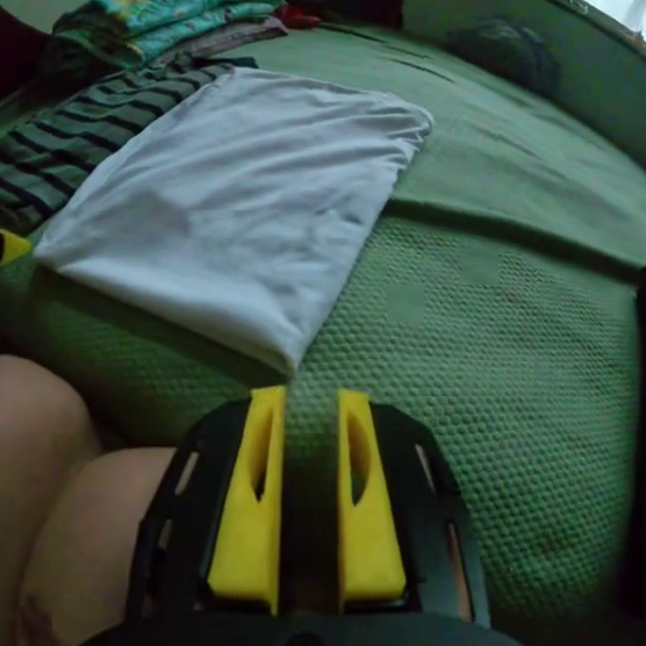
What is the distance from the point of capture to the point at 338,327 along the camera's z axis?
0.213 meters

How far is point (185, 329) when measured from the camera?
0.693 ft

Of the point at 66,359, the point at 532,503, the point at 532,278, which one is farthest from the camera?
the point at 532,278

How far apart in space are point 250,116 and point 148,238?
0.666 feet

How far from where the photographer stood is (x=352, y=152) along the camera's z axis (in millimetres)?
328

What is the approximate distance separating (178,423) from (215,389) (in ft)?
0.105

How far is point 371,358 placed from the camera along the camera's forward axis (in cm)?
20.1

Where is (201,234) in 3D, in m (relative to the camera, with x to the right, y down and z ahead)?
(-0.095, -0.074, 0.252)

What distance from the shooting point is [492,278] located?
253 millimetres

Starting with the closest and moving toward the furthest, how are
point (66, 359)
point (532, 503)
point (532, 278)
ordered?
point (532, 503), point (66, 359), point (532, 278)

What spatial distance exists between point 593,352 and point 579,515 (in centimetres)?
14.3

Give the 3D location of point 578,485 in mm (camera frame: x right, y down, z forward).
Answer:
(176, 97, 162)

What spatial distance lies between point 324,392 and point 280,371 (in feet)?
0.099

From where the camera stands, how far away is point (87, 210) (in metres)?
0.268

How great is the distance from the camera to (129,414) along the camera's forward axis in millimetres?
191

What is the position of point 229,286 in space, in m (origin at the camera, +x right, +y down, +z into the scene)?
(-0.065, -0.027, 0.225)

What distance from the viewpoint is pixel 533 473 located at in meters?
0.165

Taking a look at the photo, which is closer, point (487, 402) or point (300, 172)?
point (487, 402)

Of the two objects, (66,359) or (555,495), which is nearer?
(555,495)

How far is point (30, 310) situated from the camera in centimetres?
22.3

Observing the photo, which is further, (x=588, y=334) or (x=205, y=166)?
(x=205, y=166)

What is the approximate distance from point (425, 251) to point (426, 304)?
0.194ft

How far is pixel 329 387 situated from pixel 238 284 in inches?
3.87
